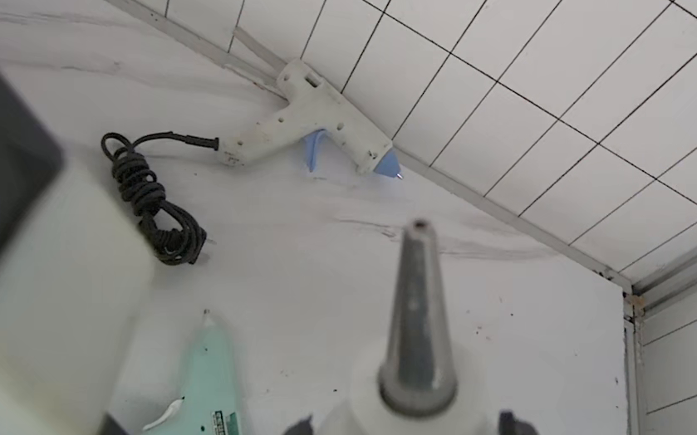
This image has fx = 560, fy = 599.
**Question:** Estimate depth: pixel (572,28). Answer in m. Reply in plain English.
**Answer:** From the viewpoint of this photo, pixel (572,28) is 0.483 metres away.

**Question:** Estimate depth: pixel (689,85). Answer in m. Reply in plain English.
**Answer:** From the viewpoint of this photo, pixel (689,85) is 0.479 metres away.

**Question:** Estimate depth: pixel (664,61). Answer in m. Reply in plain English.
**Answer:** From the viewpoint of this photo, pixel (664,61) is 0.471 metres away.

